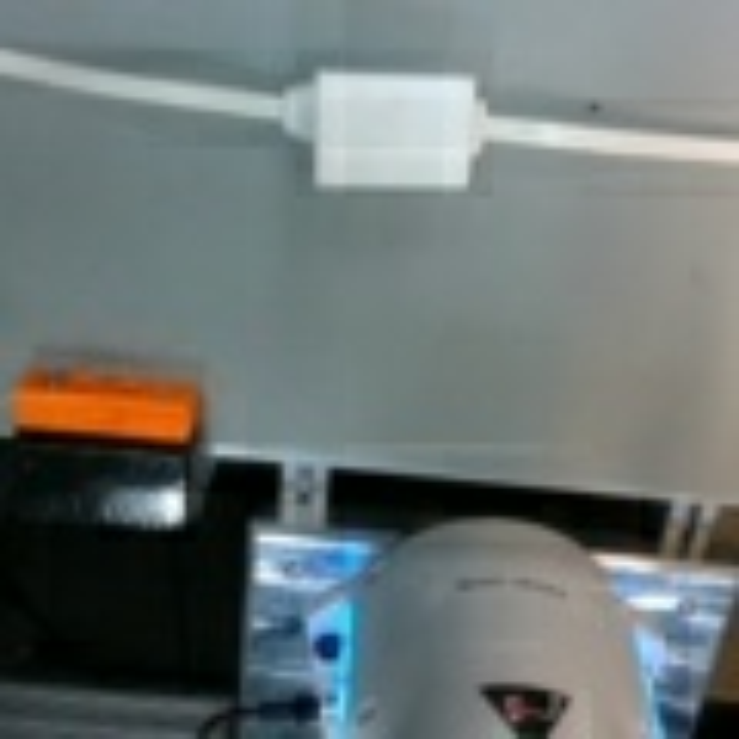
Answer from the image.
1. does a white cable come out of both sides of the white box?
yes, both sides
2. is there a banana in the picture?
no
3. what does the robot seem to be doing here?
maybe working with a cable
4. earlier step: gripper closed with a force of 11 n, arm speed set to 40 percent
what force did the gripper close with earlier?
11 n
5. I'd like the distance from the camera to the surface at <101, 27>. No need to be exact. Say it as you would aloud.
eleven inches
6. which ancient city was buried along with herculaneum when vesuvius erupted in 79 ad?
pompeii was buried in that eruption too.
